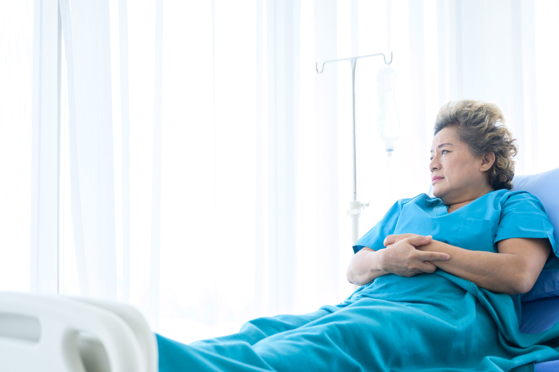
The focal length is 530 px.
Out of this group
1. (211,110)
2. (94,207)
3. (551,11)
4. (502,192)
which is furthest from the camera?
(551,11)

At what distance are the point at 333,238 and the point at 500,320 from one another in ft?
4.66

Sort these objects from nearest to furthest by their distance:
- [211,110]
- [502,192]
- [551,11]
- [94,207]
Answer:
[502,192] < [94,207] < [211,110] < [551,11]

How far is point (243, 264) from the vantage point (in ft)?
8.09

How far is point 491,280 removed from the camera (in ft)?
4.51

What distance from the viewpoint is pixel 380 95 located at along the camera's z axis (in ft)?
7.57

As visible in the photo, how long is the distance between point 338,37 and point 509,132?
1.37m

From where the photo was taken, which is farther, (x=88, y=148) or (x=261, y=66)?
(x=261, y=66)

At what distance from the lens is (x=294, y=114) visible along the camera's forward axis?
2708 mm

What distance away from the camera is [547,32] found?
9.54 feet

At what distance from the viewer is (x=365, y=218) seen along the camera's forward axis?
294 centimetres

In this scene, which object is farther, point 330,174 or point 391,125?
point 330,174

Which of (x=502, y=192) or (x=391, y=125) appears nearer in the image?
(x=502, y=192)

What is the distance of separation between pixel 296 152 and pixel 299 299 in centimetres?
73

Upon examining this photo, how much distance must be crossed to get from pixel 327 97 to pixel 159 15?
0.98 meters

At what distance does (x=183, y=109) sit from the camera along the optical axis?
233 centimetres

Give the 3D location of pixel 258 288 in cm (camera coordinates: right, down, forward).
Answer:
(-10, 48, 249)

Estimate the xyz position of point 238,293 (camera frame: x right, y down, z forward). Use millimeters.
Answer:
(-186, 495, 2432)

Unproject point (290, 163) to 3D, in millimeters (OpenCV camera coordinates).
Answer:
(54, -112, 2674)

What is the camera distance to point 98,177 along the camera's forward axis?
2.05m

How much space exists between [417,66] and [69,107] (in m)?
1.97

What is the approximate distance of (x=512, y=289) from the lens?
4.54ft

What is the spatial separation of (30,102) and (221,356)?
57.4 inches
